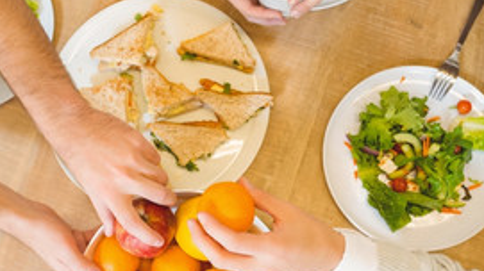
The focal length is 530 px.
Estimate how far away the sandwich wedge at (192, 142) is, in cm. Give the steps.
Edge pixels: (150, 137), (228, 138)
Real size ≈ 15.6 cm
Size in pixels = sqrt((228 - 150)^2 + (138 - 137)^2) = 78 px
Distance from the camera = focal length * real size / size in pixels = 530 * 15.6 / 78 = 106.0 cm
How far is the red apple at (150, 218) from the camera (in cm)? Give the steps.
Edge pixels: (115, 230), (174, 230)
Real size ≈ 10.0 cm
Size in pixels = 174 - 115 = 59 px
Distance from the camera = focal length * real size / size in pixels = 530 * 10.0 / 59 = 89.8 cm
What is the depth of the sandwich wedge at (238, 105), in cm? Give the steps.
Edge pixels: (196, 93), (271, 105)
Real size ≈ 15.4 cm
Size in pixels = sqrt((271 - 196)^2 + (105 - 93)^2) = 76 px
Distance from the camera = focal length * real size / size in pixels = 530 * 15.4 / 76 = 107.4 cm
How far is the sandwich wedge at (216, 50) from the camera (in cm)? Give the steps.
Edge pixels: (178, 47), (255, 64)
Real size ≈ 16.5 cm
Size in pixels = sqrt((255 - 178)^2 + (64 - 47)^2) = 79 px
Distance from the camera = focal length * real size / size in pixels = 530 * 16.5 / 79 = 110.7 cm
